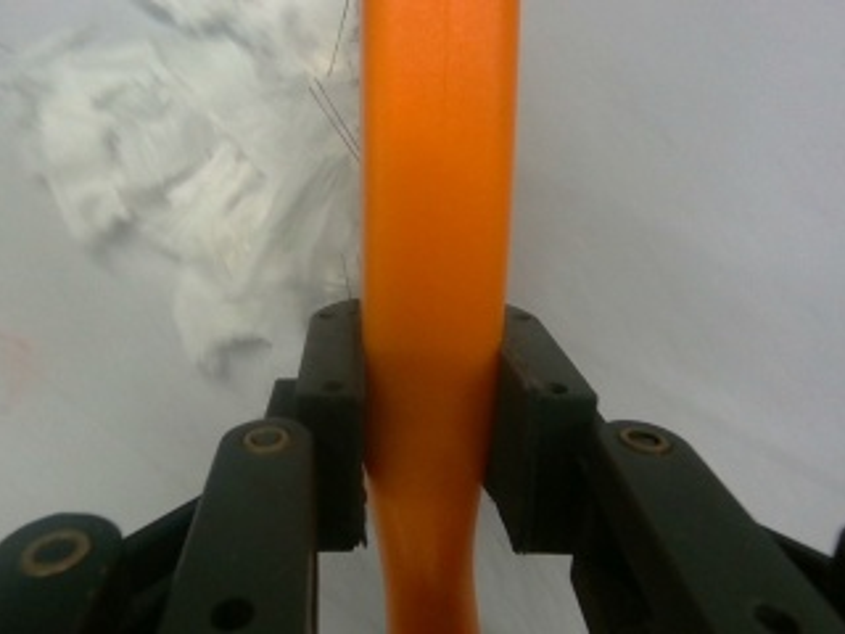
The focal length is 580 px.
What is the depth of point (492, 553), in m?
0.15
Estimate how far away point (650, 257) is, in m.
0.15
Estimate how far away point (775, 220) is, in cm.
14.1
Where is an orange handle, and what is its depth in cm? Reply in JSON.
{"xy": [437, 43], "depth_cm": 7.7}
